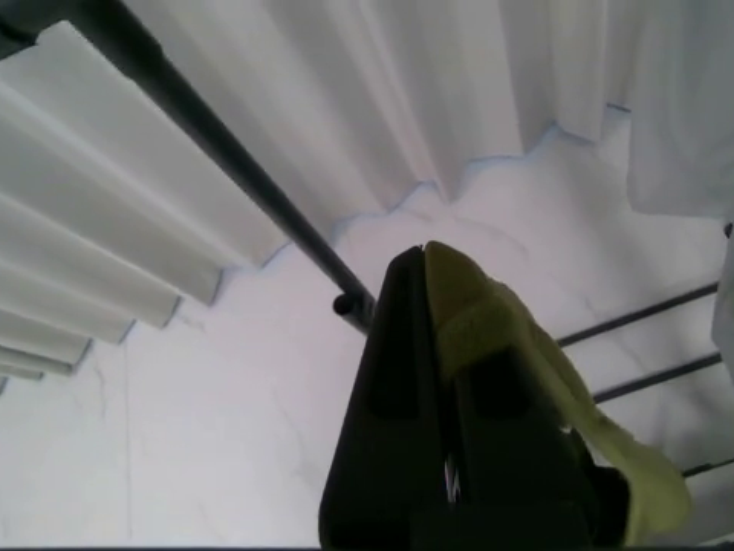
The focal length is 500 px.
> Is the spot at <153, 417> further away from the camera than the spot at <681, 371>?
Yes
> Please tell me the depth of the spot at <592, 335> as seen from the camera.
Approximately 3.6 ft
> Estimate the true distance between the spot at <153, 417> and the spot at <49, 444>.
Approximately 1.3 ft
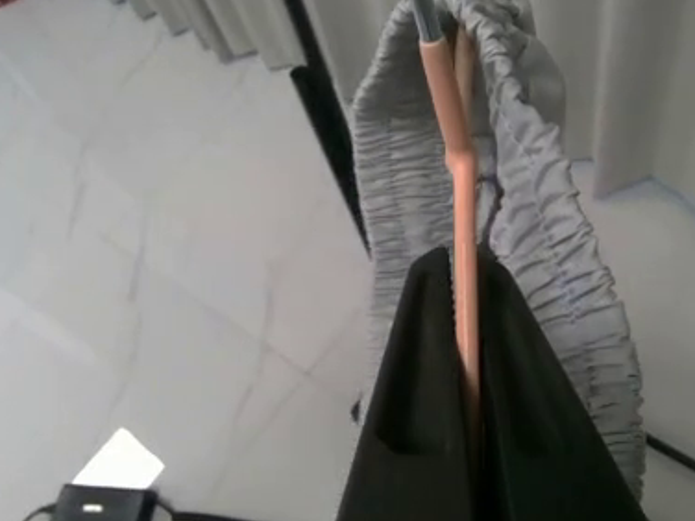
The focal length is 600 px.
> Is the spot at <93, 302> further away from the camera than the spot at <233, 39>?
No
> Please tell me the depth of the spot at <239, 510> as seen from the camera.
Approximately 4.0 ft
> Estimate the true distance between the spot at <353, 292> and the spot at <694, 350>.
Approximately 2.4 ft
